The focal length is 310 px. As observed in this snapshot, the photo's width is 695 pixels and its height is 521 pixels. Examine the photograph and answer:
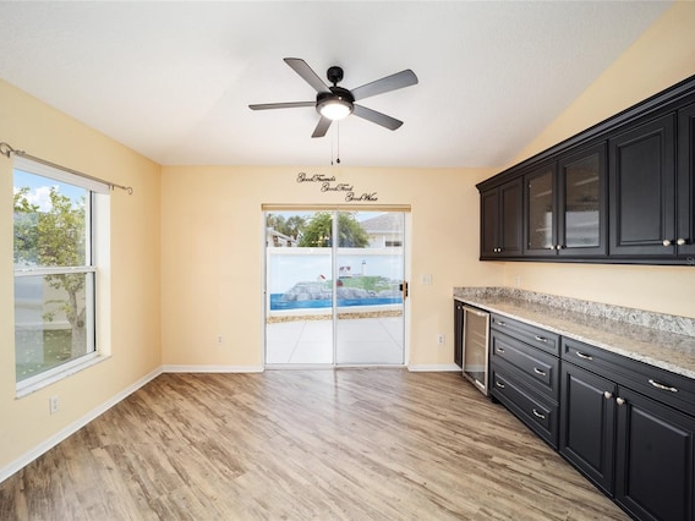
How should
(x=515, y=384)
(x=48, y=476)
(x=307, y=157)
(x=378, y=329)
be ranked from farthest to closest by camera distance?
(x=378, y=329), (x=307, y=157), (x=515, y=384), (x=48, y=476)

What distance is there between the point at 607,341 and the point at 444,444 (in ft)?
4.46

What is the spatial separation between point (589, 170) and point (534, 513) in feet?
7.78

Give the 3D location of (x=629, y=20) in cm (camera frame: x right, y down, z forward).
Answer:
(196, -168, 225)

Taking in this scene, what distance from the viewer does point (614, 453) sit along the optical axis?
74.0 inches

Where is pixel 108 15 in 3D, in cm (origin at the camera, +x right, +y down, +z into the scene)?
(-144, -147, 184)

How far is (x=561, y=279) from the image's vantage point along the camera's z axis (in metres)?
3.23

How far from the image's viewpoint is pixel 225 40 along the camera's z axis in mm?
2113

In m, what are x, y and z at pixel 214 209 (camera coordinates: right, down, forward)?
(-1.68, -0.64, 3.92)

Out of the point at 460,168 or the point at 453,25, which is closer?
the point at 453,25

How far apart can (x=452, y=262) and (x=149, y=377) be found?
13.0 feet

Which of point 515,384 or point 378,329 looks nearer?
point 515,384

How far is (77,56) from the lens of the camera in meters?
2.05

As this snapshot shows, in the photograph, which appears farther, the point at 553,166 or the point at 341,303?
the point at 341,303

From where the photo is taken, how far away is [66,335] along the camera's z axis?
2690 mm

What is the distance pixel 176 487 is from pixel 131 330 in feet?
6.46

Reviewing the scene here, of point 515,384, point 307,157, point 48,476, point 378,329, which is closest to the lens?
point 48,476

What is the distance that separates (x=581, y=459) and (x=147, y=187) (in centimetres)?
468

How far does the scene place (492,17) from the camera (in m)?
2.11

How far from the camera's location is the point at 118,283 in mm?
3122

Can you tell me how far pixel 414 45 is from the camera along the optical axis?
229cm

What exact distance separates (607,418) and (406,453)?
1292 mm

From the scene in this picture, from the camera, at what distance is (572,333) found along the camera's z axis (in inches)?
86.4
